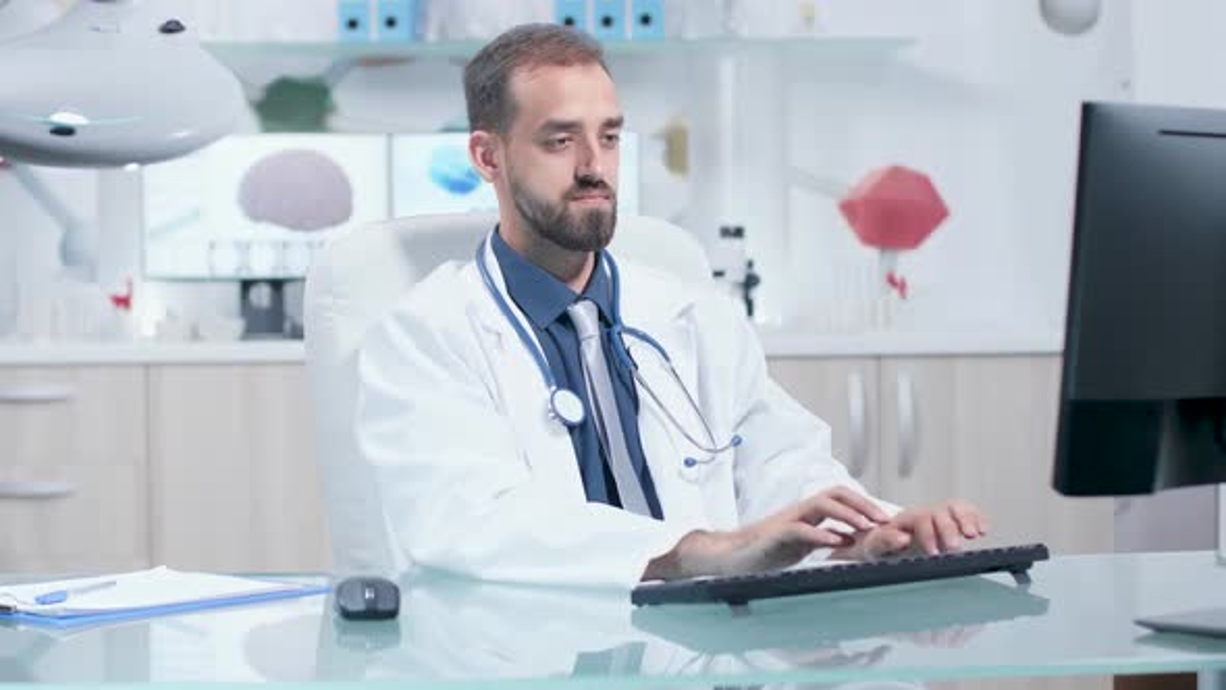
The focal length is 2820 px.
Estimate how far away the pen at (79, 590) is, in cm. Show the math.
Edge pixels: (33, 602), (115, 581)
Real size across the view ≈ 8.1 cm
Apparent size = sqrt((115 - 33)^2 + (602 - 581)^2) = 85 px
Distance from the camera = focal length * real size / apparent size = 2820 * 8.1 / 85 = 268.7 cm
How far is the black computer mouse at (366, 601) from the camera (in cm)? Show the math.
Edge pixels: (334, 598), (400, 598)
Real size across the view ≈ 6.0 cm
Apparent size = 400 - 334 = 66 px
Distance from the camera = focal length * real size / apparent size = 2820 * 6.0 / 66 = 256.4 cm
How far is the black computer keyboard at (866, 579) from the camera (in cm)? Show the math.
Edge pixels: (631, 592), (1043, 560)
Real size across the view ≈ 38.0 cm
Apparent size = sqrt((1043 - 631)^2 + (592 - 560)^2) = 413 px
Distance from the camera = focal length * real size / apparent size = 2820 * 38.0 / 413 = 259.5 cm
